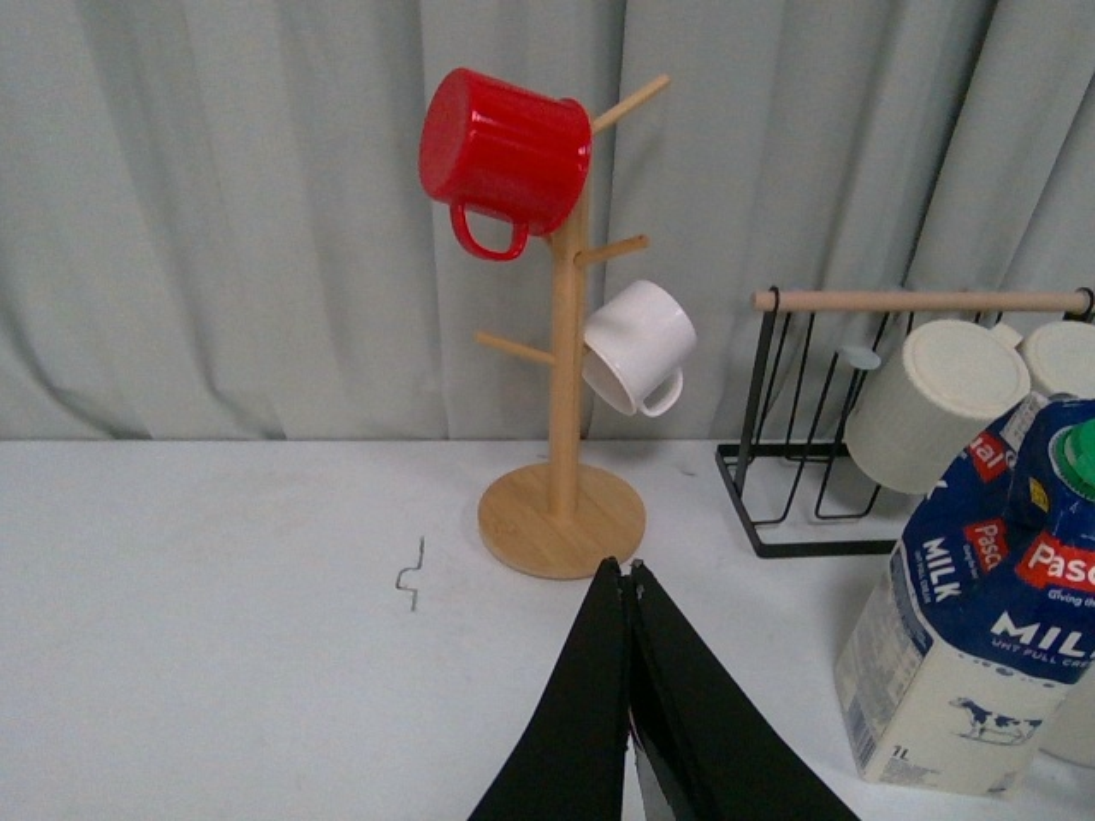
What's the cup at pixel (640,334)'s width?
1. 8.3 cm 2. 4.0 cm
1
Report the depth value at the green cap.
1. 24.9 cm 2. 11.5 cm 3. 116.8 cm 4. 54.0 cm
1
What's the z-distance of the cup at pixel (640,334) from the camera?
1. 91.8 cm 2. 45.3 cm 3. 22.3 cm
2
